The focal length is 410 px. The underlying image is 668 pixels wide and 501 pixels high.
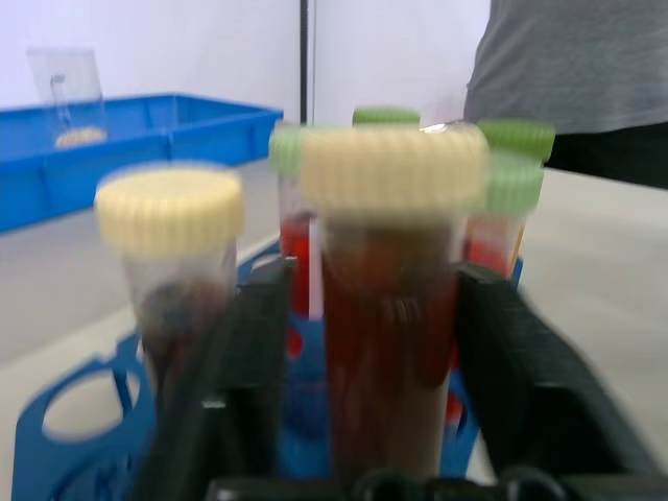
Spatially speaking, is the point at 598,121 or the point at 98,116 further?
the point at 598,121

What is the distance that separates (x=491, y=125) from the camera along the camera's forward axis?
187mm

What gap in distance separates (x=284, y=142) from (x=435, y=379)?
9.9 centimetres

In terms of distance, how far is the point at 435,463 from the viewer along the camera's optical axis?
9.8 cm

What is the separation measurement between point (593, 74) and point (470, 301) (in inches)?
30.44

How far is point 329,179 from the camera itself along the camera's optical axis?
0.07m

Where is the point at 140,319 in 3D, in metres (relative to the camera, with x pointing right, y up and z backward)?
(-0.050, -0.018, -0.106)

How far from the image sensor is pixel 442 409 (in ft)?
0.30

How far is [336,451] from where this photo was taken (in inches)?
3.90

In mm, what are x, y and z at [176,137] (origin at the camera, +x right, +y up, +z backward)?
(-158, 115, -411)

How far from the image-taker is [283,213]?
16.0 cm

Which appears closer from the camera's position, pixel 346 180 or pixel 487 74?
pixel 346 180

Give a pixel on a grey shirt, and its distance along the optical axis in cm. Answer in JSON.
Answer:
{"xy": [574, 63], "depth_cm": 67.9}

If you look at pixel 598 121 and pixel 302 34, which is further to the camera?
pixel 302 34

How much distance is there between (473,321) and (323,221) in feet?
0.11

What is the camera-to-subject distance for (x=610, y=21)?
0.64m

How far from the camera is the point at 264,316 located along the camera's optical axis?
8.0cm

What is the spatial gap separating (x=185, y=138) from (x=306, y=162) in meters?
0.39
